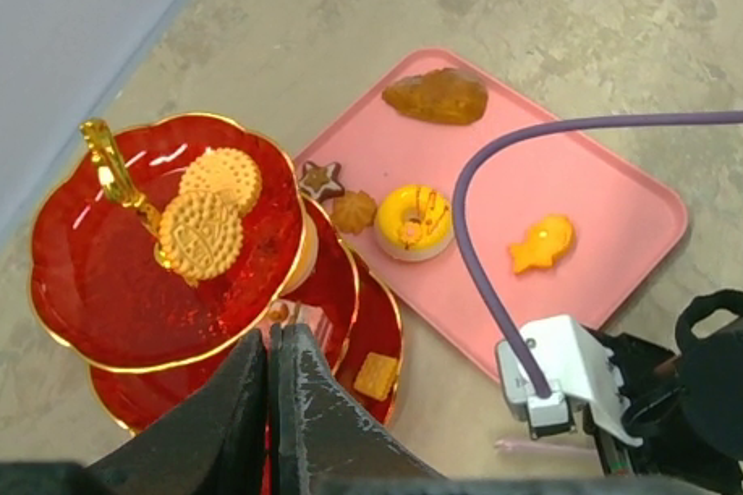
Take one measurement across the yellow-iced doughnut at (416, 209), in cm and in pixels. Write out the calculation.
Physical span ~ 6.6 cm
Edge pixels: (413, 185), (413, 261)
Span in the image = 261 - 185 = 76 px
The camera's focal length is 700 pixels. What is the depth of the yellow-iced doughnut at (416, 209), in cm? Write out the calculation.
Depth = focal length * physical span / span in the image = 700 * 6.6 / 76 = 60.8 cm
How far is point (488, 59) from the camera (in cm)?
68.8
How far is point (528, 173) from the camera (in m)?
0.62
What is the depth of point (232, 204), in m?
0.39
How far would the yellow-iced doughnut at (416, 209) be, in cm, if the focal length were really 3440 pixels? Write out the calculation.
Depth = focal length * physical span / span in the image = 3440 * 6.6 / 76 = 298.7 cm
